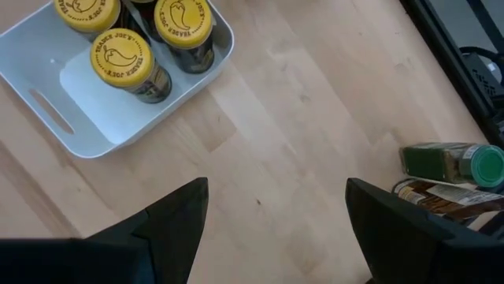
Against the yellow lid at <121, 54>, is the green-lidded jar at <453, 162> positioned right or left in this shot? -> right
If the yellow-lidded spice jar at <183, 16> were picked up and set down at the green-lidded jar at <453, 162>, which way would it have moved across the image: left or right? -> right
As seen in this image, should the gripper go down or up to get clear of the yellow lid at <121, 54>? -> down
